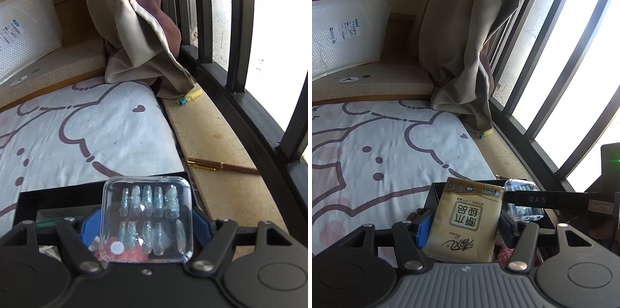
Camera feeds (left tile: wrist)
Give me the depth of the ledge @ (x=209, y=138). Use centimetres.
38.3 centimetres
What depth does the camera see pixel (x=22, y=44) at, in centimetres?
49.6 centimetres
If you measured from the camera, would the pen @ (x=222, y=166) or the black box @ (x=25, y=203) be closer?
the black box
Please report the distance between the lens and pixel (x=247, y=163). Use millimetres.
329 millimetres
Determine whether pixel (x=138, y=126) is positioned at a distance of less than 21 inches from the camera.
yes
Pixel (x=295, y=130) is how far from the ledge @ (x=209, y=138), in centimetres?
22.0 centimetres
